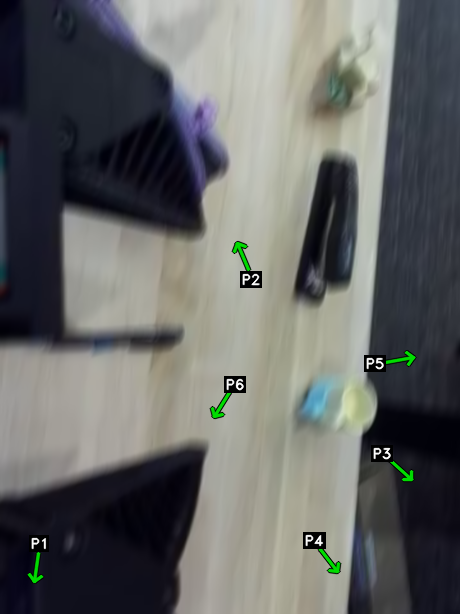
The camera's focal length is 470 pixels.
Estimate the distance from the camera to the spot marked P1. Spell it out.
ten centimetres
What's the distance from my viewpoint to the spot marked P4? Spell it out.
fifty-nine centimetres
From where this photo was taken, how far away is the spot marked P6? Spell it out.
fifty centimetres
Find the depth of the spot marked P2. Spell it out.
fifty-three centimetres
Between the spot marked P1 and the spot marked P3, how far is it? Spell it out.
two hundred twenty centimetres
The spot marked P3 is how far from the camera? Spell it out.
two hundred one centimetres
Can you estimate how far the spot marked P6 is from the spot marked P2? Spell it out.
nineteen centimetres
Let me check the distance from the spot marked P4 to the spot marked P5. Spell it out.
one hundred sixty-four centimetres
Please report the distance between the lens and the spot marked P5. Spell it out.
two hundred seven centimetres
